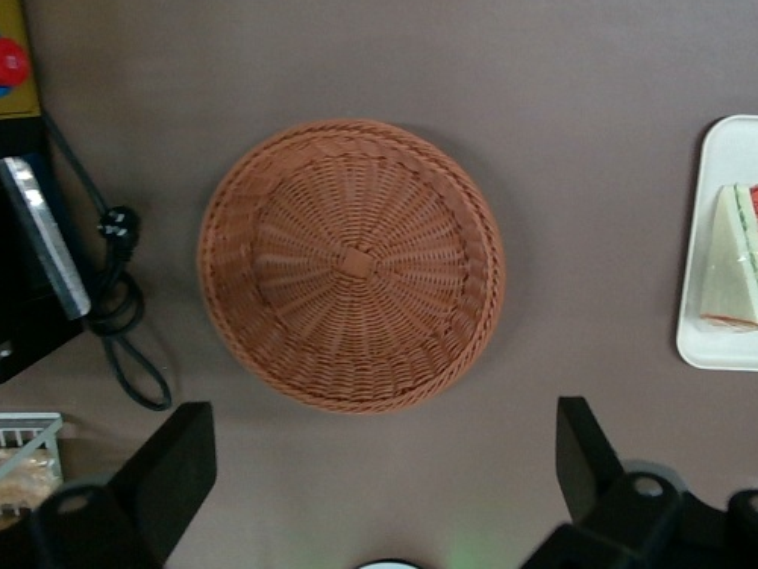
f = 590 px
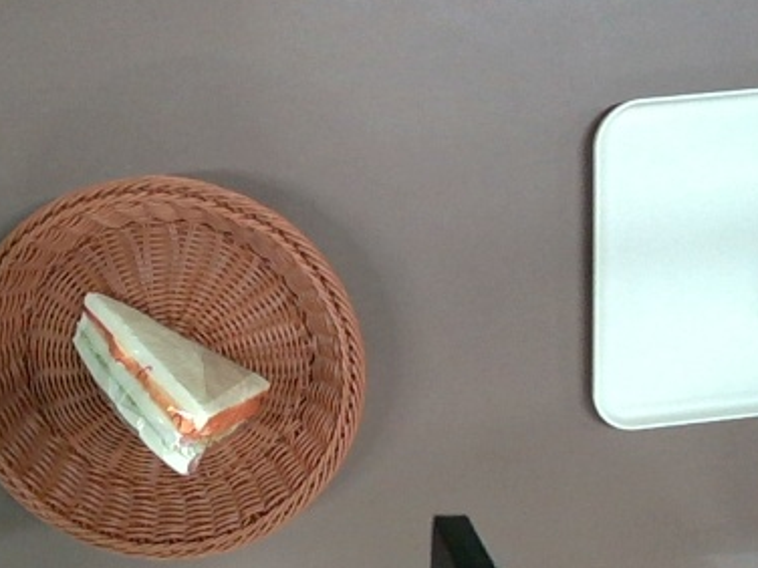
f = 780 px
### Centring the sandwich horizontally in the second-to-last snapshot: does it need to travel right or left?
left

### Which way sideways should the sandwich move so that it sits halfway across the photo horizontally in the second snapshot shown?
right

